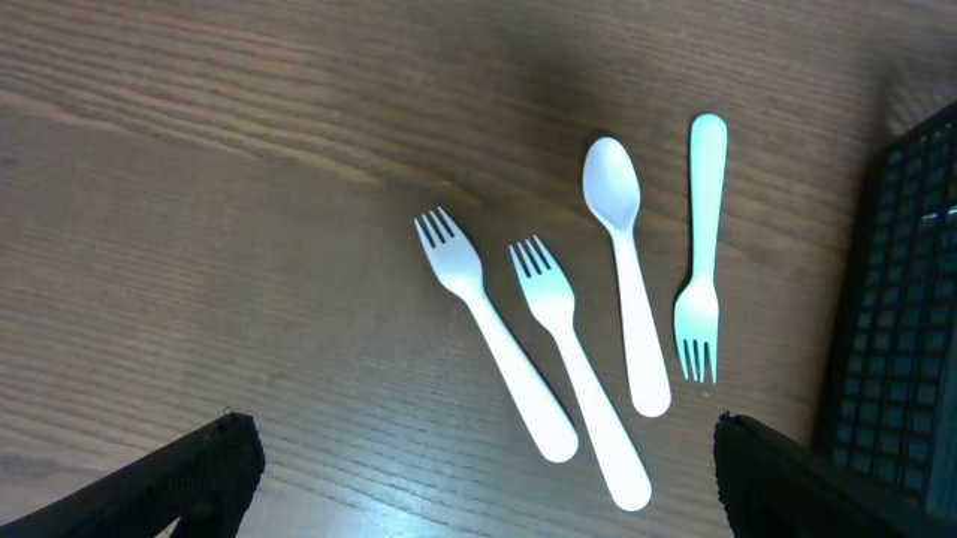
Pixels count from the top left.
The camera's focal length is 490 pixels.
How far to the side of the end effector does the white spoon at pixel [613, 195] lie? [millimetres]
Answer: About 80 mm right, I think.
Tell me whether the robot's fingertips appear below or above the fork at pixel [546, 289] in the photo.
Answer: In the photo, the robot's fingertips are below the fork at pixel [546, 289].
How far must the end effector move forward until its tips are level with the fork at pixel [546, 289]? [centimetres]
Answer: 17.4 cm in the pointing direction.
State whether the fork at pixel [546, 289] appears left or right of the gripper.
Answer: Should be right.
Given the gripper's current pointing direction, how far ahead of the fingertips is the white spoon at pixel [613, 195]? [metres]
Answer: About 0.209 m along the axis.
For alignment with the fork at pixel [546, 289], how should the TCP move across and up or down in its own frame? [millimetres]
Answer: Move the gripper 38 mm right and 60 mm down.
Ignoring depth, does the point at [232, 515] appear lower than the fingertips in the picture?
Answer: Yes.
